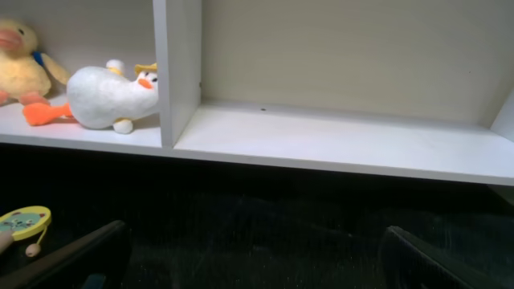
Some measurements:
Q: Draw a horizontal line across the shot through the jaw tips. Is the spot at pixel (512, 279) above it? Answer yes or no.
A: No.
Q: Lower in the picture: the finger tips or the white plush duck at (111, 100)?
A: In the picture, the finger tips appear lower than the white plush duck at (111, 100).
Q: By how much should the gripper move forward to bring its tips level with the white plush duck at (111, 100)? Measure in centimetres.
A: It's 21.5 centimetres.
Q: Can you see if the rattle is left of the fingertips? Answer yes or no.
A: yes
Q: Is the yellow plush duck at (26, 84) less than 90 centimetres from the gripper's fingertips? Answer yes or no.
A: yes
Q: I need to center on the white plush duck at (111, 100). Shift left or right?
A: Going by the photo, left.
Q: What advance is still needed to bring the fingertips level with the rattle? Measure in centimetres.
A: Around 13.5 centimetres to go.
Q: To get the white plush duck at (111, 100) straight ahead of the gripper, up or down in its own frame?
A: Move the gripper down.
